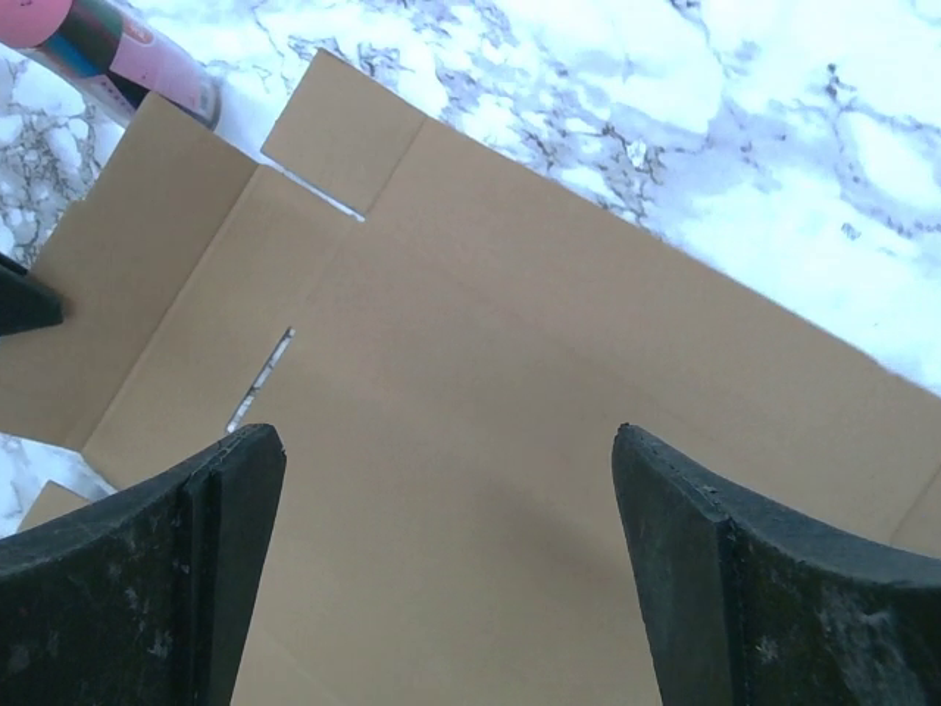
- Is the pink cap still farther away than 10 in along the line the tool tip is pointing? (yes/no)
- No
- Is the box located at (507, 327) still farther away than 2 in along the line the tool tip is pointing? (yes/no)
- Yes
- Before grasping the box located at (507, 327), should you move the gripper right? (yes/no)
- Yes
- State the lateral offset of the pink cap with respect to the gripper tips. Use inches.
- 6.6 in to the left
